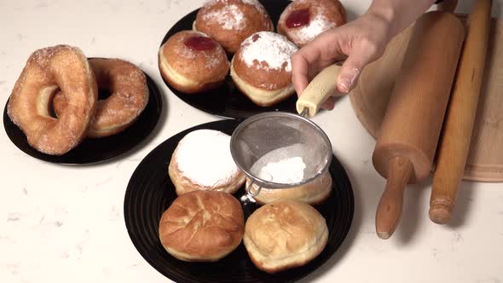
> Give me the range from the camera to the rolling pin handle near <392, 197>. Say it as you would aloud.
Seventy-seven centimetres
> Set the gripper width for the doughnut near <42, 92>: how wide is it? Say it as you would aloud.
Eleven centimetres
> What's the distance from my viewpoint to the doughnut near <42, 92>? Say it as you would aloud.
Eighty-nine centimetres
